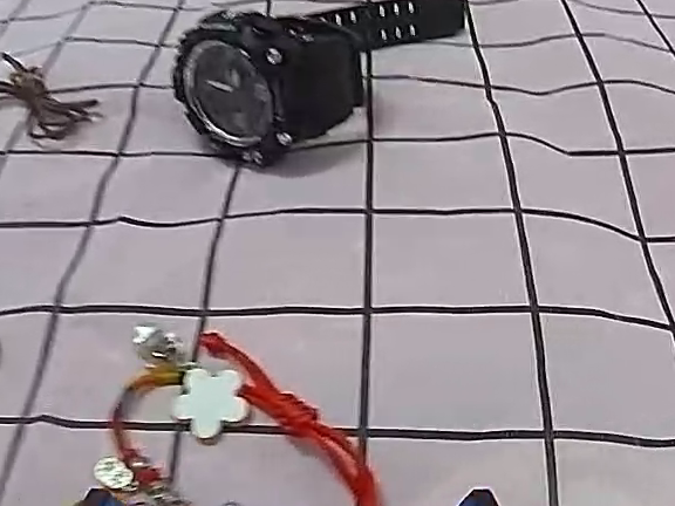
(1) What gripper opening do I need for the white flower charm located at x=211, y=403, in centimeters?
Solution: About 2.0 cm
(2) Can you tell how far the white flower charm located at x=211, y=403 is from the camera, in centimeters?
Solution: About 18.6 cm
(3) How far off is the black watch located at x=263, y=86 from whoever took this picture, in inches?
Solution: About 8.8 in
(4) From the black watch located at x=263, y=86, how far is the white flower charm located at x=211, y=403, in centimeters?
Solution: About 10.7 cm
